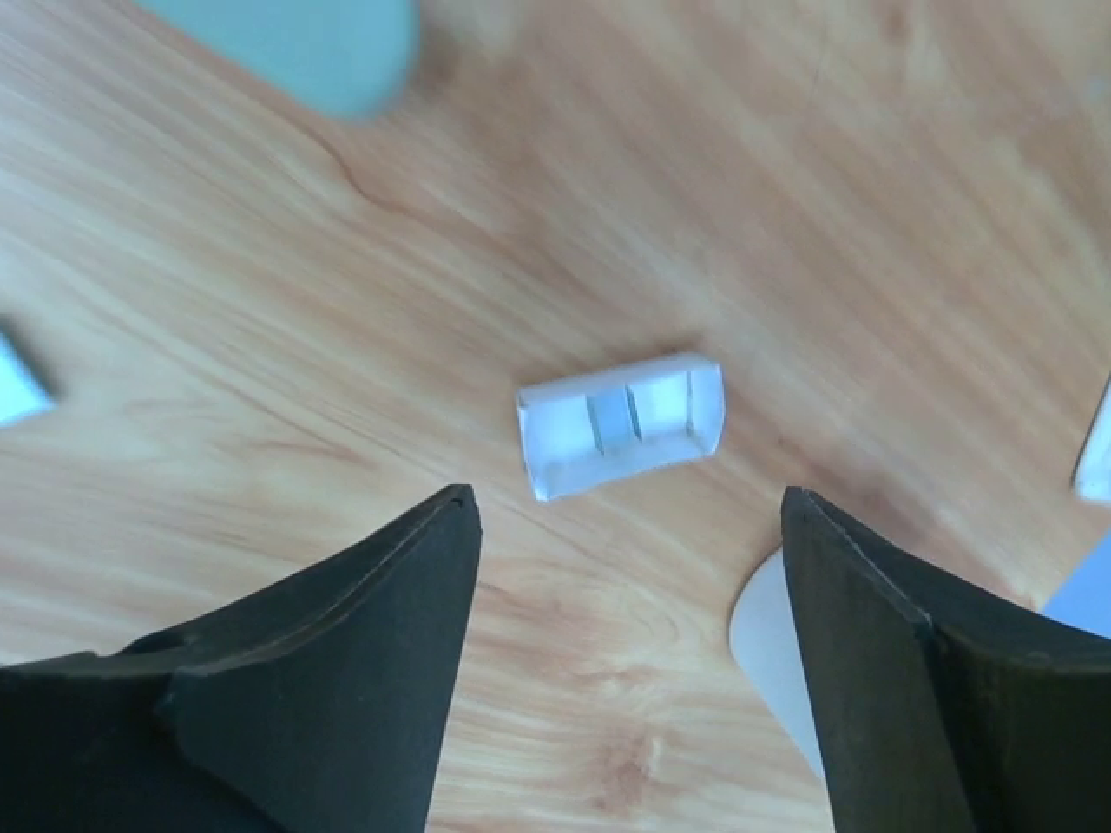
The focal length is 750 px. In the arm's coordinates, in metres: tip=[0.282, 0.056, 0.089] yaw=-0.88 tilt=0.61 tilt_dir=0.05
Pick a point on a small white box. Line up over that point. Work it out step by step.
Small white box: pixel (624, 420)
Going straight down, the gripper lands at: (529, 400)
Gap right in the picture ≈ 0.027 m
Gap up in the picture ≈ -0.011 m
Picture right, in the arm's axes = (cos(yaw), sin(yaw)) = (cos(-0.88), sin(-0.88)) = (0.637, -0.771)
Picture up, in the arm's axes = (-sin(yaw), cos(yaw)) = (0.771, 0.637)
Move = gap right * picture right + gap up * picture up = 0.027 * (0.637, -0.771) + (-0.011) * (0.771, 0.637) = (0.009, -0.028) m
Goal = tip + move = (0.282, 0.056) + (0.009, -0.028) = (0.291, 0.028) m
Distance to move = sqrt(0.009^2 + (-0.028)^2) = 0.029 m
Lined up before moving (within 0.02 m)? 0.029 >= 0.02, so no
